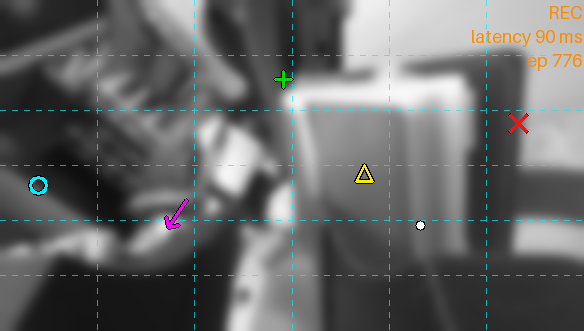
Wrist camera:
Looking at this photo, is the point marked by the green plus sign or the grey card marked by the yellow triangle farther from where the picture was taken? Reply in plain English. The more distant is the point marked by the green plus sign.
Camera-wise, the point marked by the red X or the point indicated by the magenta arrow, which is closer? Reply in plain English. The point marked by the red X is closer to the camera.
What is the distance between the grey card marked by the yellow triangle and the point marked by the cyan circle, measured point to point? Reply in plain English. Approximately 430.5 centimeters.
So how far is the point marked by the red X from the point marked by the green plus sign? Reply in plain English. They're about 12.0 centimeters apart.
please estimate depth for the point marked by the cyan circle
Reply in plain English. Estimated at 331.2 centimeters.
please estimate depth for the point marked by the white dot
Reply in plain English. Roughly 9.7 centimeters.
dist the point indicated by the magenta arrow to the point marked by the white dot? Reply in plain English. That's roughly 384.2 centimeters.
